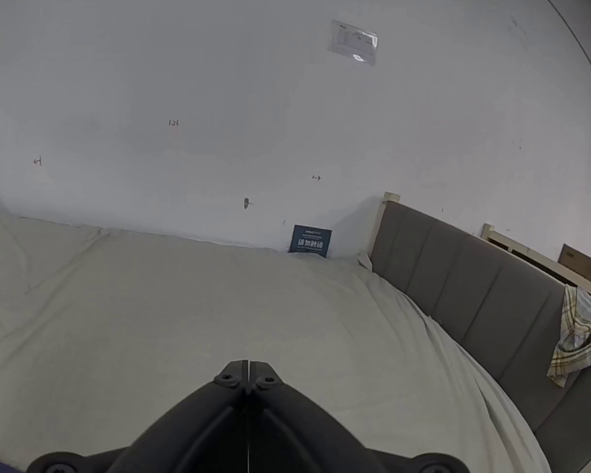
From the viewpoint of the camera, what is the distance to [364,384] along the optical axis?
485 millimetres

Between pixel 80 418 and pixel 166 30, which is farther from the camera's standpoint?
pixel 166 30

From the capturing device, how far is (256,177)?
1086mm

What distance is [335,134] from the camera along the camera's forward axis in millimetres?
1111

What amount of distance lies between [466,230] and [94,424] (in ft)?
5.891

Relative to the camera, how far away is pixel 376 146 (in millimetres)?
1169

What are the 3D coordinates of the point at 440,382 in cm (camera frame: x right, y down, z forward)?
(33.8, 31.5, 50.7)

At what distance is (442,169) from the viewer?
4.226 ft

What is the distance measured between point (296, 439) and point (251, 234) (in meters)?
1.112

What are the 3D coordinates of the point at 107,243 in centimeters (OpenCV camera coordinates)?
(-64.4, 2.1, 79.2)

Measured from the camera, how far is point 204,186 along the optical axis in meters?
1.046

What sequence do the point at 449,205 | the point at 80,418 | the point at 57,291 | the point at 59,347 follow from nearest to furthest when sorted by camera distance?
the point at 80,418 < the point at 59,347 < the point at 57,291 < the point at 449,205

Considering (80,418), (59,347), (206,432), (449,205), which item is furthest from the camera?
(449,205)

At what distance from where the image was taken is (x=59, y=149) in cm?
82.5

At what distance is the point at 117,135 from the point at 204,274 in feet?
2.272

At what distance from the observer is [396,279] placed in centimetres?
97.5

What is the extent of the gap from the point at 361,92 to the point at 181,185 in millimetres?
868

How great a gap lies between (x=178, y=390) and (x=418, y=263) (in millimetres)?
810

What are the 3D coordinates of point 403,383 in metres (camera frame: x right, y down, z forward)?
(0.238, 0.302, 0.499)

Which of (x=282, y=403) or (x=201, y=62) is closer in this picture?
(x=282, y=403)

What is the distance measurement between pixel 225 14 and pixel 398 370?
1.324 m

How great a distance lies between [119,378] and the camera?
34.6cm

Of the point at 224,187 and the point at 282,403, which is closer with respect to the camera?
the point at 282,403
